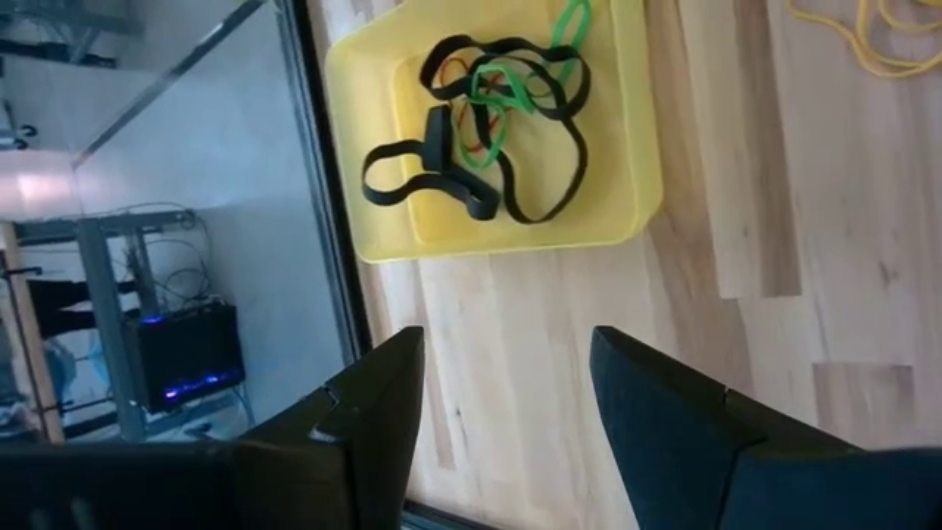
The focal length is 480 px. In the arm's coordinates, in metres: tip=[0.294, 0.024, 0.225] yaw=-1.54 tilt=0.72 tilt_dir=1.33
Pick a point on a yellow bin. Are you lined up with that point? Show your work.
Yellow bin: pixel (380, 102)
Going straight down, the gripper lands at: (744, 247)
Gap right in the picture ~ -0.311 m
Gap up in the picture ~ 0.115 m
Picture right, in the arm's axes = (cos(yaw), sin(yaw)) = (cos(-1.54), sin(-1.54)) = (0.031, -1.000)
Picture up, in the arm's axes = (-sin(yaw), cos(yaw)) = (1.000, 0.031)
Move = gap right * picture right + gap up * picture up = -0.311 * (0.031, -1.000) + 0.115 * (1.000, 0.031) = (0.105, 0.315) m
New position = tip + move = (0.294, 0.024) + (0.105, 0.315) = (0.399, 0.339) m
Length of the move = sqrt(0.105**2 + 0.315**2) = 0.332 m
Lined up (within 0.02 m)? 0.332 >= 0.02, so no
